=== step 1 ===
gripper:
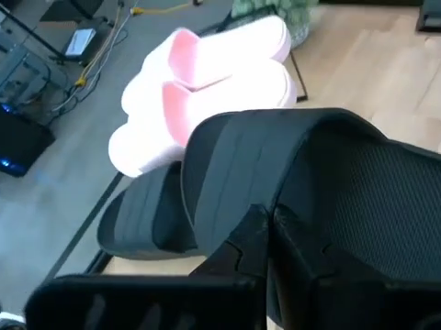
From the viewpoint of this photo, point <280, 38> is 0.3m away.
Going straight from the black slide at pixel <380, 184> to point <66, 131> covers 2.8m.
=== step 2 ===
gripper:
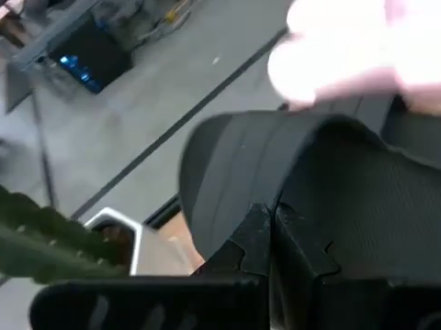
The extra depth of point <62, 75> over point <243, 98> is 1.0m.
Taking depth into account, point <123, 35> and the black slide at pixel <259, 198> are 3.1m apart.
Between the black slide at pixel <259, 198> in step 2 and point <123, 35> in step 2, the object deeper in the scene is point <123, 35> in step 2.
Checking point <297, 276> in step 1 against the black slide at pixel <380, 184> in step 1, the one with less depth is point <297, 276> in step 1.
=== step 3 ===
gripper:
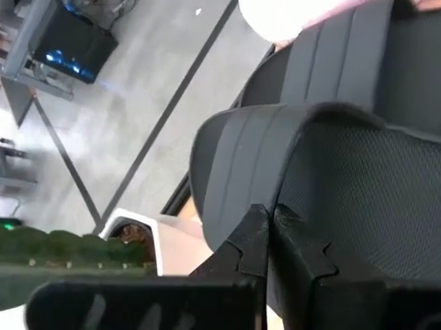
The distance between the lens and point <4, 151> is 3.1m.
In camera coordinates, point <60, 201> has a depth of 2.5m.
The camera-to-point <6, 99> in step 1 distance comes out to 2.6m.
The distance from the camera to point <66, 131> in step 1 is 2.6m.
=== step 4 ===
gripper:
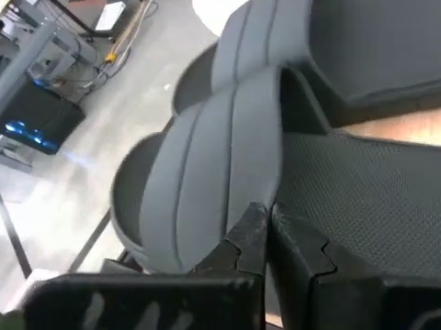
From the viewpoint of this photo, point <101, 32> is 2.8m away.
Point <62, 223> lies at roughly 2.1m from the camera.
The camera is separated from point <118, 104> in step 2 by 2.5m.
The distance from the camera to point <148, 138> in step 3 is 2.0m.
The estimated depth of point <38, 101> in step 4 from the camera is 2.3m.
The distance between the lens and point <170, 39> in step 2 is 2.6m.
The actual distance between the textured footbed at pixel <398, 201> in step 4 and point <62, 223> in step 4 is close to 2.3m.
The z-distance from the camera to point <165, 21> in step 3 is 2.2m.
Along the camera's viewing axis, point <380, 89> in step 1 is 0.4m out.
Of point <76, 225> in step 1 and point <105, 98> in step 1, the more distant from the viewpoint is point <105, 98> in step 1.
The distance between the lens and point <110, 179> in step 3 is 2.1m.
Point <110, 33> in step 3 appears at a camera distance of 2.5m.
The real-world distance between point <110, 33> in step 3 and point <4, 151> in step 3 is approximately 1.6m.
